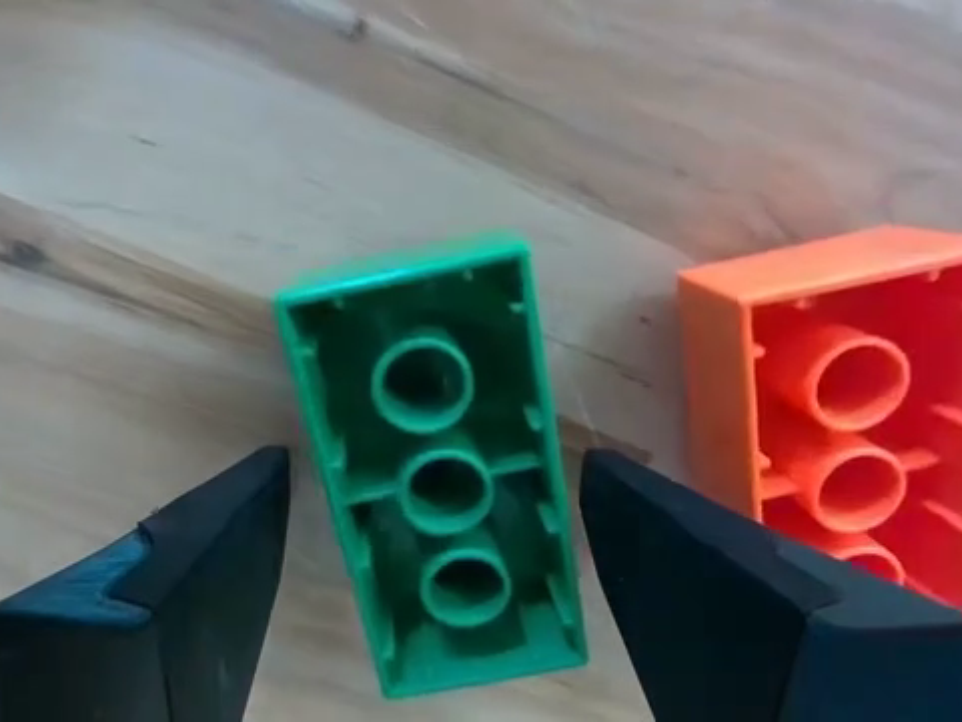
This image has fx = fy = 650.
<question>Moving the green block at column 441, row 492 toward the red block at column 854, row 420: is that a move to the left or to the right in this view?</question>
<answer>Right</answer>
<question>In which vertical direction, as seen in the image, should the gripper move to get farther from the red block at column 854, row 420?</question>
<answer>Down</answer>
